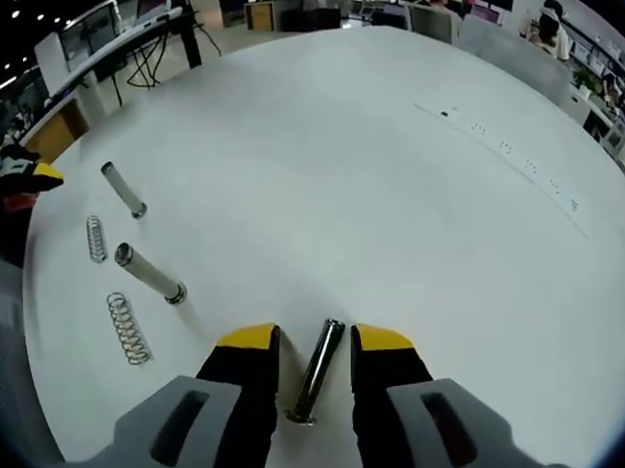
the point at (104, 206) distance from lens = 184 mm.
3D dist the short steel pin located at (314, 368) to the point at (395, 317) = 53 mm.
depth at the short steel pin located at (314, 368) = 109 mm.
Euclidean distance the point at (104, 206) to the point at (408, 251) = 286 mm.
lens-to-point at (251, 144) distance = 216 mm.
the point at (465, 58) range from camera = 462 mm.
